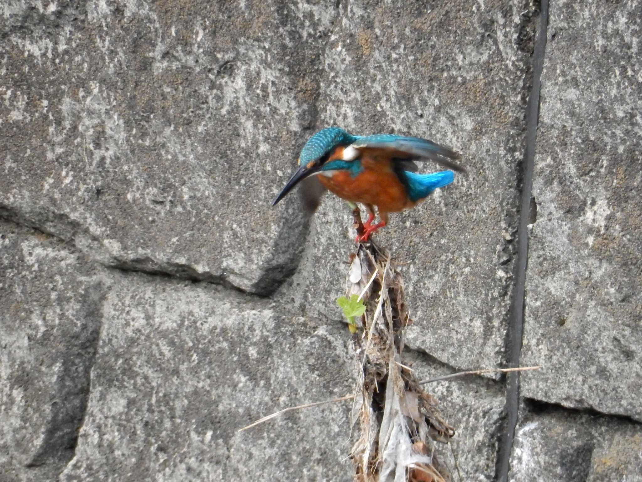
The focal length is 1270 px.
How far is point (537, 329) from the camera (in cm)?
114.4
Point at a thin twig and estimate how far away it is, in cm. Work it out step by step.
Pixel: (351, 397)
Endpoints: (238, 431), (539, 366)
Size in the image = √((539 - 238)² + (431 - 366)²) = 308 px
Physical size ≈ 23.6 cm
Depth = focal length · physical size / size in the image = 1270 · 23.6 / 308 = 97.3 cm
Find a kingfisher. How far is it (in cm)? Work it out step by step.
Pixel: (372, 171)
Endpoints: (299, 168), (465, 171)
Size in the image = √((465 - 299)² + (171 - 168)²) = 166 px
Physical size ≈ 13.1 cm
Depth = focal length · physical size / size in the image = 1270 · 13.1 / 166 = 100.2 cm
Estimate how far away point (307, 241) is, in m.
1.325
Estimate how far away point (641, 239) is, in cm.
105.5
